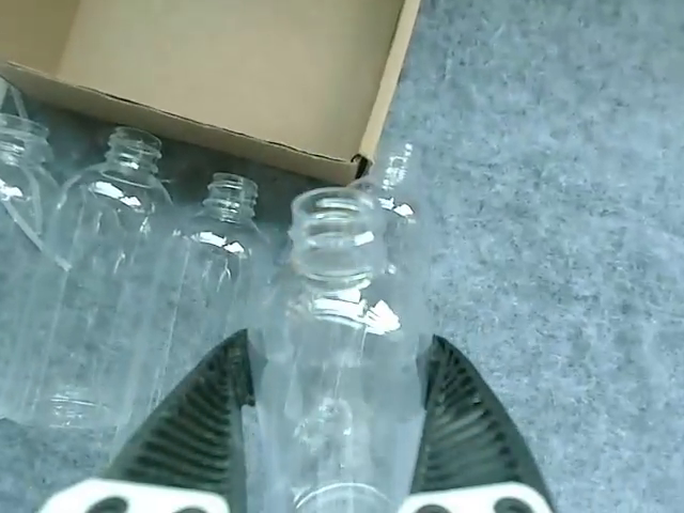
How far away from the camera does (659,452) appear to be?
0.654 ft

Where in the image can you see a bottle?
(336, 271)

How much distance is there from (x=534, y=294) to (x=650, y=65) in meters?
0.121

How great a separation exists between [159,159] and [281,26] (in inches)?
3.19

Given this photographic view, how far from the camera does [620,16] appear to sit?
0.225 m

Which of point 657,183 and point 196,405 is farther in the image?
point 657,183

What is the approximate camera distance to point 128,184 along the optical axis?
0.599ft

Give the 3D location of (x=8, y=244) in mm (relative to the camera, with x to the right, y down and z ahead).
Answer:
(-144, -5, 201)

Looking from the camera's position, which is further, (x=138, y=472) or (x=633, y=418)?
(x=633, y=418)

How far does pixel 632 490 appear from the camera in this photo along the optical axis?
7.76 inches

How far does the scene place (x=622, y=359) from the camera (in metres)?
0.204

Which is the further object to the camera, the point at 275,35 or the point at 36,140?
the point at 275,35

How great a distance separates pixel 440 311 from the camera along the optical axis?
0.204 meters

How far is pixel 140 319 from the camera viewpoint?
200 millimetres

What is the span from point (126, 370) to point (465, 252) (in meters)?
0.149

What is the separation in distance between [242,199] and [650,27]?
0.673 ft

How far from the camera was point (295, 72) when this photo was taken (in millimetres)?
215

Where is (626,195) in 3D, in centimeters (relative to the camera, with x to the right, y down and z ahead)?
(12.1, -2.7, 21.4)
